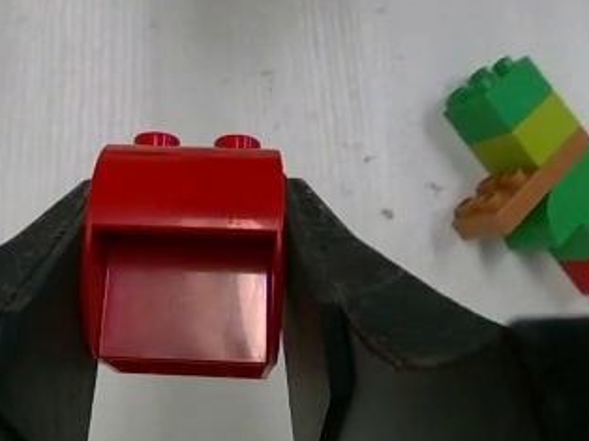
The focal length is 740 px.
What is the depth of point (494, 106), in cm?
30.7
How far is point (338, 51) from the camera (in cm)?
32.7
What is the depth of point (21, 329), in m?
0.083
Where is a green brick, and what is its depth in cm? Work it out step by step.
Position in the image: (498, 98)
Endpoints: (457, 129), (538, 68)
Size in the image = sqrt((538 - 457)^2 + (129 - 68)^2) = 101 px
Actual size ≈ 4.3 cm
Distance from the camera = focal length * actual size / size in the image = 740 * 4.3 / 101 = 31.5 cm
